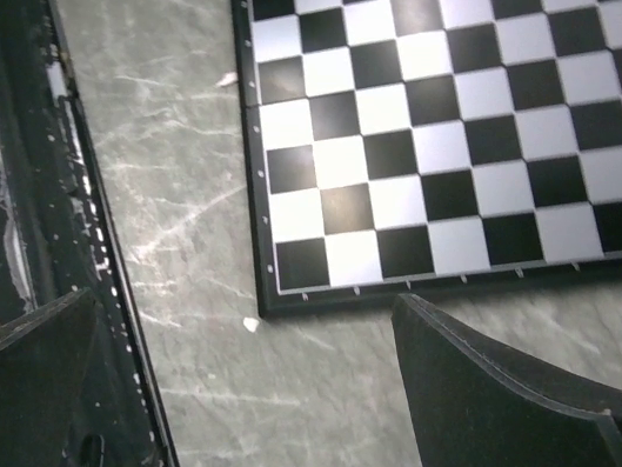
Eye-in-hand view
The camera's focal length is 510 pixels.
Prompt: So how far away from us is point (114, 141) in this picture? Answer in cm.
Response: 37

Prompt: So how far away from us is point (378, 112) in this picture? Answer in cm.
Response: 34

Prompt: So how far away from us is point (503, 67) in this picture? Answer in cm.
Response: 34

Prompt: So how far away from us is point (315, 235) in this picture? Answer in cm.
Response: 32

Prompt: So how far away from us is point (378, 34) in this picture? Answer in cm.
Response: 35

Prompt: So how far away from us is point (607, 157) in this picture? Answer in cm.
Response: 32

